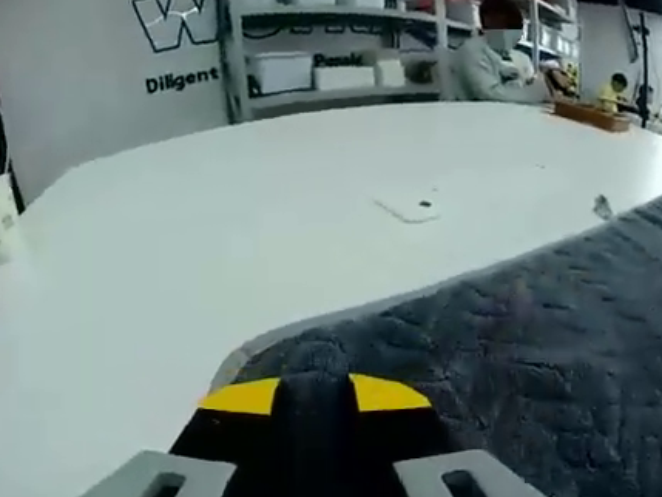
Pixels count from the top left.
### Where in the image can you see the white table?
(x=193, y=253)

